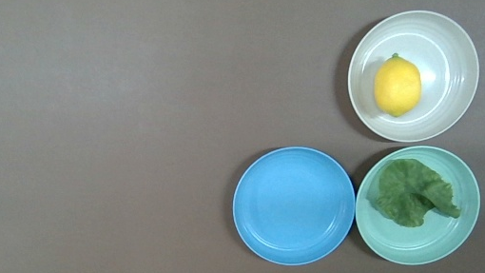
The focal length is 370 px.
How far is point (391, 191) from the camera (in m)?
0.60
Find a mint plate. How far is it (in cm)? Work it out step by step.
Position in the image: (411, 250)
Opposite edges: (418, 146), (418, 264)
Span in pixels = 264 - 146 = 118 px
True span ~ 19.7 cm
Depth = focal length * true span / span in pixels = 370 * 19.7 / 118 = 61.8 cm
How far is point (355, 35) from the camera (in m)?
0.58
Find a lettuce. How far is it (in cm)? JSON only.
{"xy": [413, 190], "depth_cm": 59.9}
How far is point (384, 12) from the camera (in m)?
0.57
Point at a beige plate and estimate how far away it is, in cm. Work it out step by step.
Position in the image: (451, 40)
Opposite edges: (413, 10), (413, 142)
Span in pixels = 142 - 10 = 132 px
True span ~ 19.8 cm
Depth = focal length * true span / span in pixels = 370 * 19.8 / 132 = 55.5 cm
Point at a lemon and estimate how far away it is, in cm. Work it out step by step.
Position in the image: (397, 86)
Opposite edges: (384, 112), (410, 63)
Span in pixels = sqrt((410 - 384)**2 + (112 - 63)**2) = 55 px
True span ~ 7.6 cm
Depth = focal length * true span / span in pixels = 370 * 7.6 / 55 = 51.1 cm
